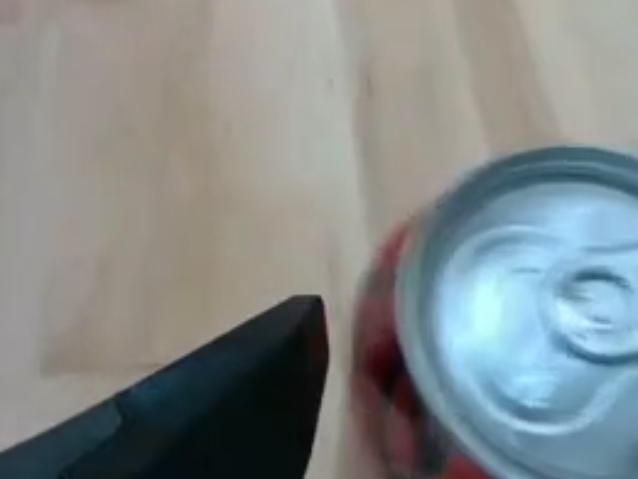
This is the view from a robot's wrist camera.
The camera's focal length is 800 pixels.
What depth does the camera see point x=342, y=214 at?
It's roughly 251 millimeters from the lens.

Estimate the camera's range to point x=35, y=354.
Maybe 230 millimeters.

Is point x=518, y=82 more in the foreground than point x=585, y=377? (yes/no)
no

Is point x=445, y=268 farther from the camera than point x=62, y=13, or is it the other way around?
Point x=62, y=13 is more distant.

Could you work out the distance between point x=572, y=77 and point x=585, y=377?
Roughly 206 millimeters in a straight line.

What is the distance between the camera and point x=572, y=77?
About 280 millimeters.

